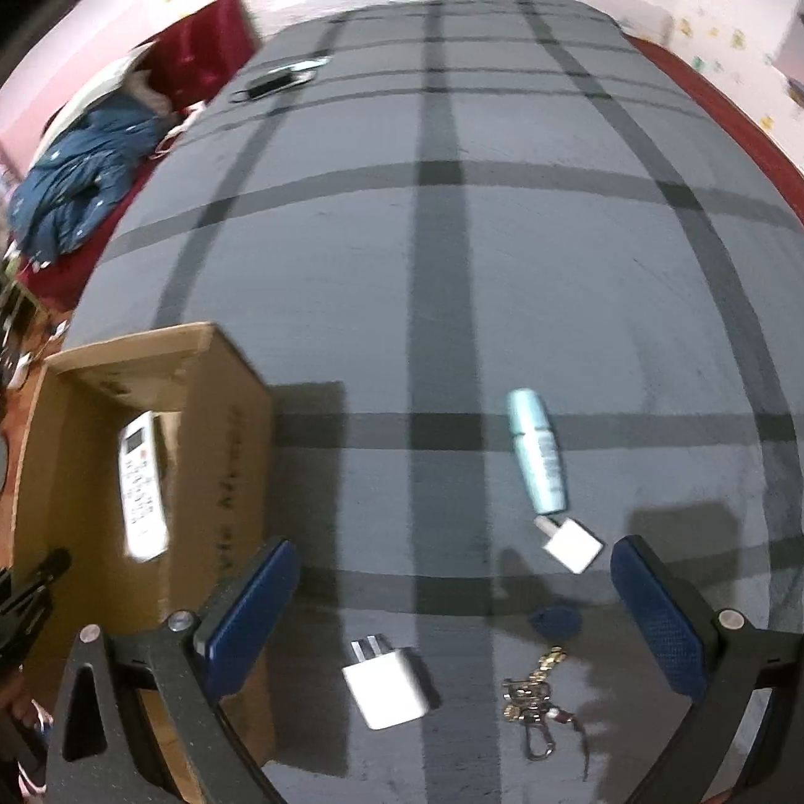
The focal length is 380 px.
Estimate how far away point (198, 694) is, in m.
0.043
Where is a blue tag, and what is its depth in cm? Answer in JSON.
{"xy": [555, 620], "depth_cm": 23.3}
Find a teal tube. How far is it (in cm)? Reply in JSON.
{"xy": [537, 459], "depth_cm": 25.0}
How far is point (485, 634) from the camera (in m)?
0.232
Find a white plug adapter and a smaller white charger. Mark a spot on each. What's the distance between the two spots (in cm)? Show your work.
White plug adapter: pixel (388, 684), depth ≈ 20.6 cm
Smaller white charger: pixel (571, 545), depth ≈ 23.1 cm
Difference in the image plane ≈ 15.0 cm
Depth difference = 23.1 − 20.6 = 2.5 cm
Total distance = √(difference in the image plane² + depth difference²) = √(15.0² + 2.5²) = 15.2 cm
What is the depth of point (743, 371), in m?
0.277
